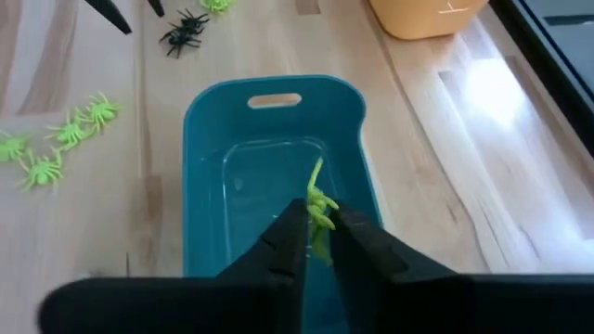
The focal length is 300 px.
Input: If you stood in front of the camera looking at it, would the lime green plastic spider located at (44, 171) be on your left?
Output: no
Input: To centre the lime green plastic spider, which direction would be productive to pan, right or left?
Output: left
